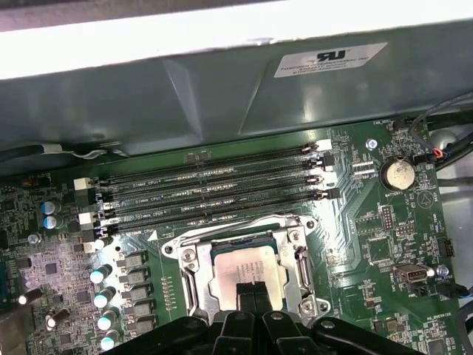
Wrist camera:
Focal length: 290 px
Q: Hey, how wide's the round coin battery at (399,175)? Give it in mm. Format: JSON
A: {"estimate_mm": 24}
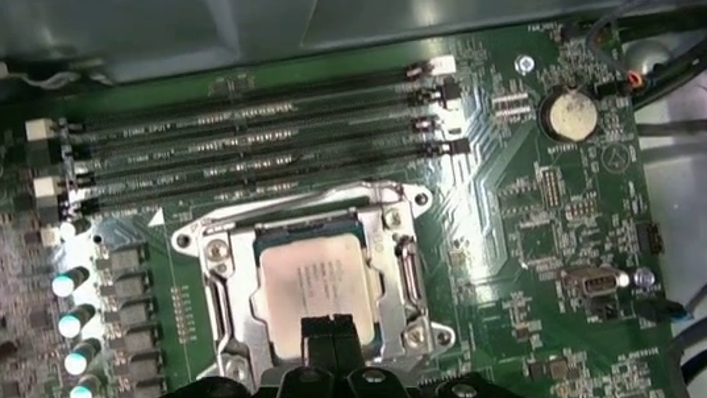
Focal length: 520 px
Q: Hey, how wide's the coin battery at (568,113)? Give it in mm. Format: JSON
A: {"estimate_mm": 24}
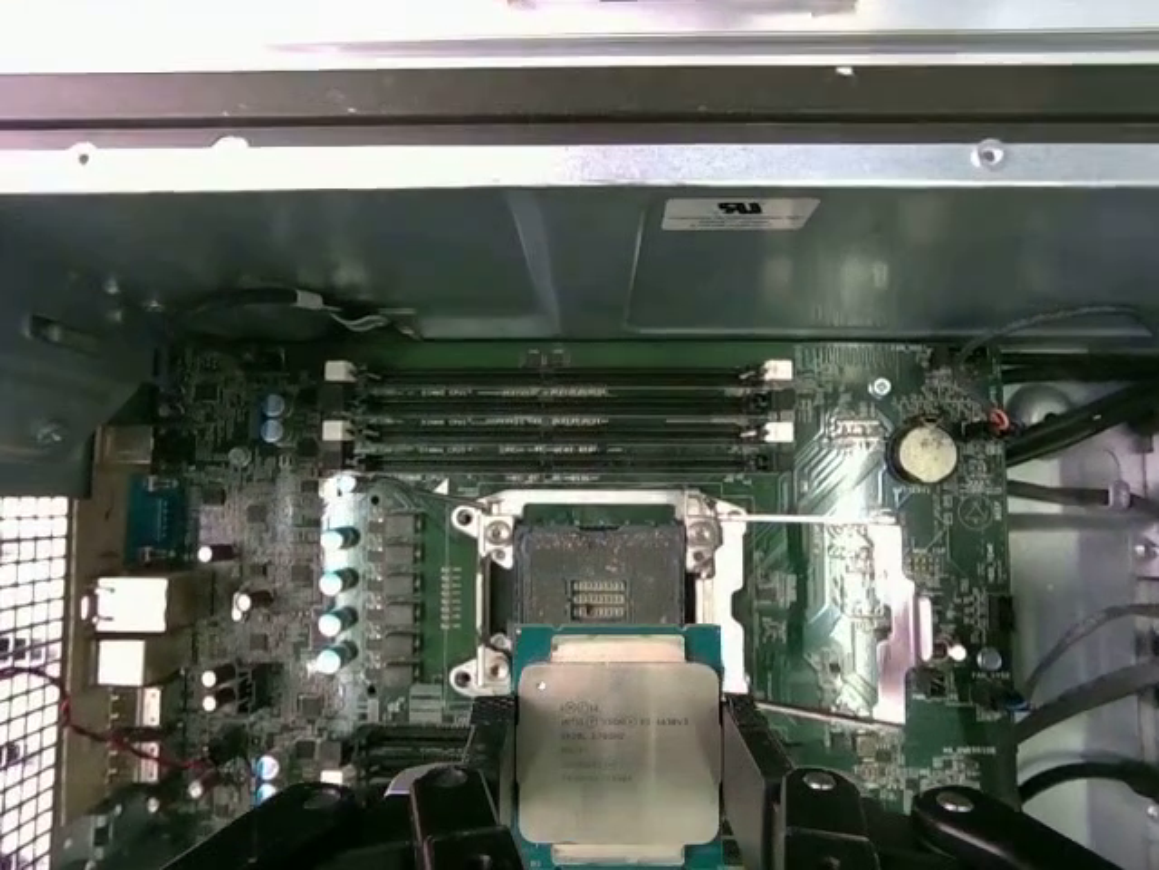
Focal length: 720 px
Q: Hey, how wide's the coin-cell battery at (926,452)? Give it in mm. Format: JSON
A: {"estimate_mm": 24}
